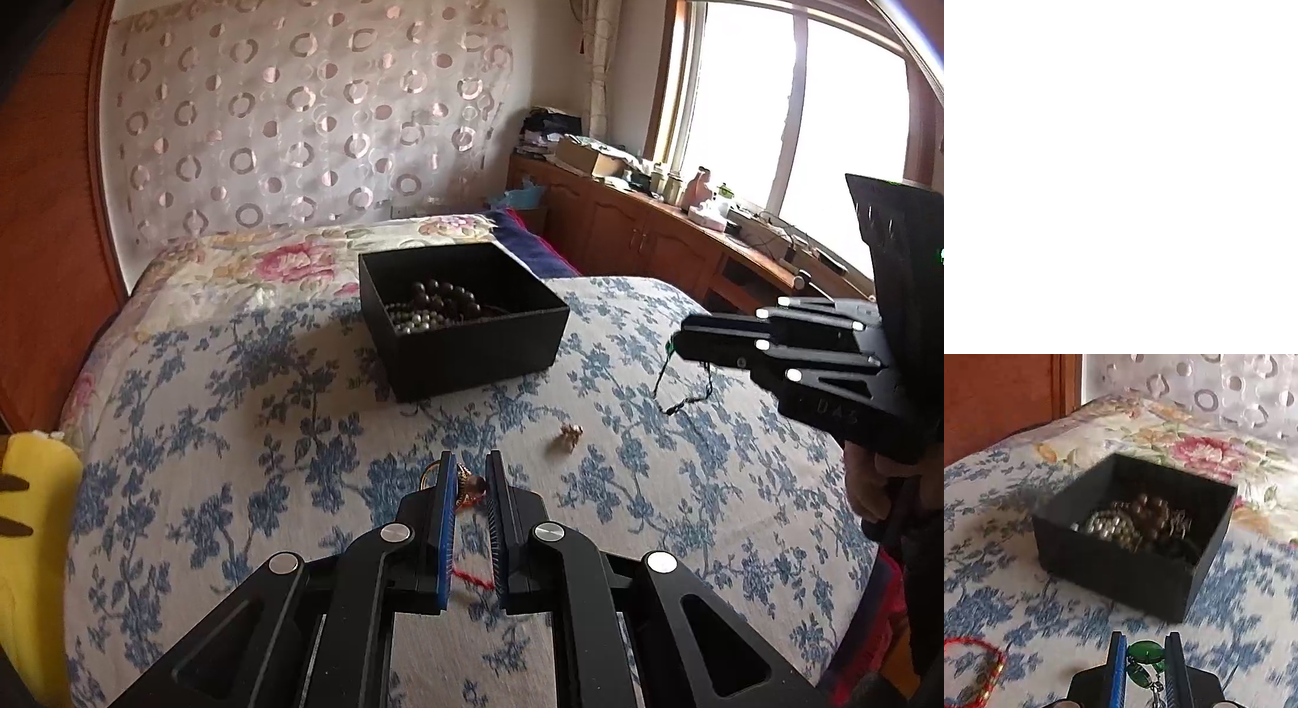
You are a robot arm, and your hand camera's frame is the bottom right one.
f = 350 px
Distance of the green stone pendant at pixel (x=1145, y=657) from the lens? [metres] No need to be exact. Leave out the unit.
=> 0.12
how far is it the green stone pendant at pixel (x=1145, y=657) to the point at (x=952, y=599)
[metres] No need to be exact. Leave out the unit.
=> 0.20
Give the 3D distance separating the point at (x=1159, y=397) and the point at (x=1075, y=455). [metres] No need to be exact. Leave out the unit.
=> 1.33
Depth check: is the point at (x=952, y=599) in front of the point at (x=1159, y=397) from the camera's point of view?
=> Yes
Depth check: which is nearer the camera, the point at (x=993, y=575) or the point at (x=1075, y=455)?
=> point at (x=993, y=575)
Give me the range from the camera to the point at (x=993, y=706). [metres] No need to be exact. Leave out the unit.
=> 0.18
